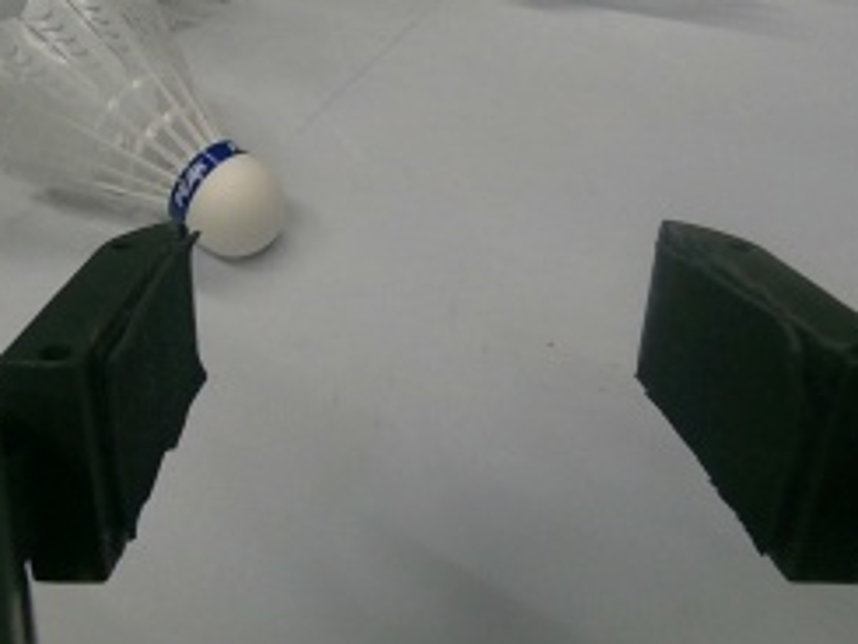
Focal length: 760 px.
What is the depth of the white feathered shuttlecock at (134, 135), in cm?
20.3
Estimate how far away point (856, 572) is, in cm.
7.2
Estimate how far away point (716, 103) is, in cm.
22.1
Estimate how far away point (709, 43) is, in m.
0.243
